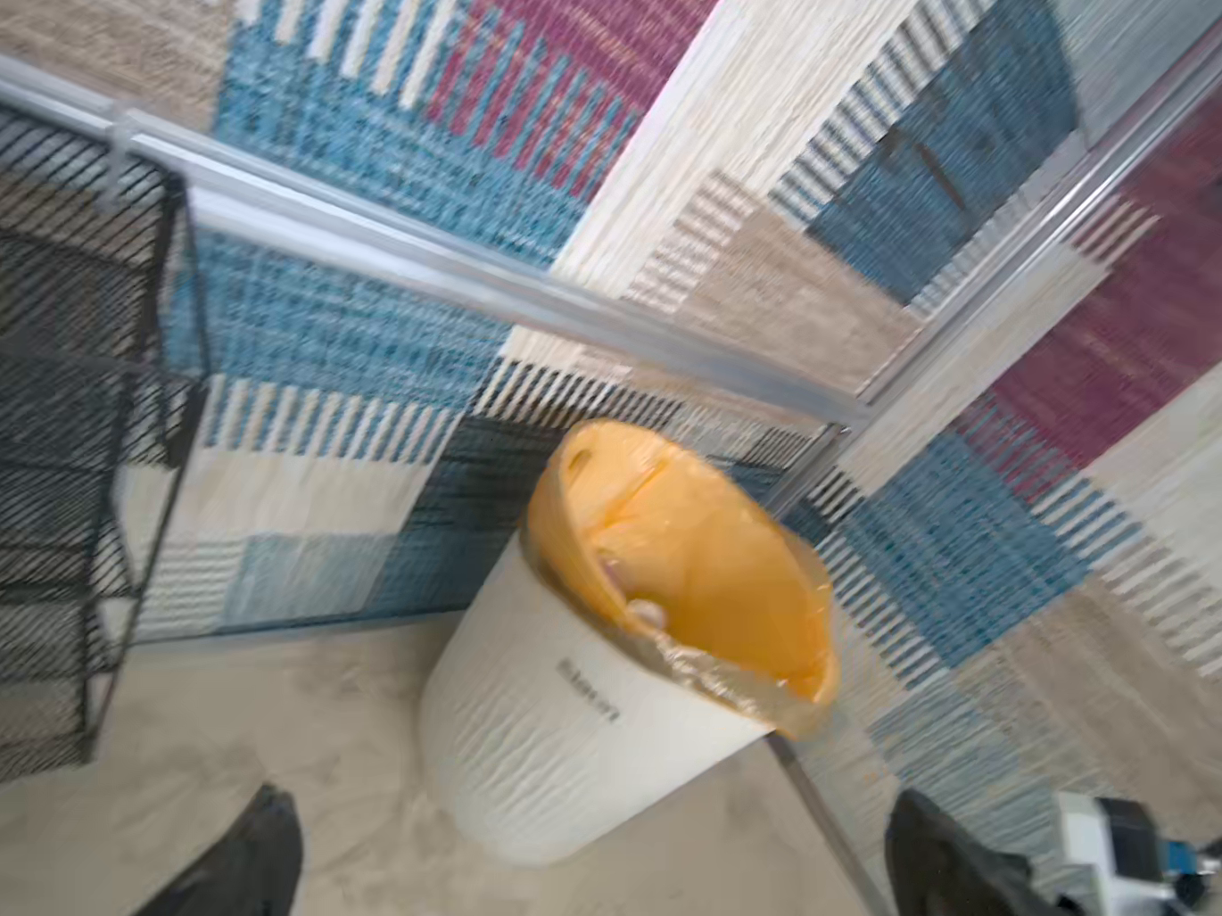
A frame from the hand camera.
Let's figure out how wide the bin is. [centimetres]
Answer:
About 21.9 cm.
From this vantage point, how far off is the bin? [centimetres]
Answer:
Roughly 41.6 cm from the viewpoint.
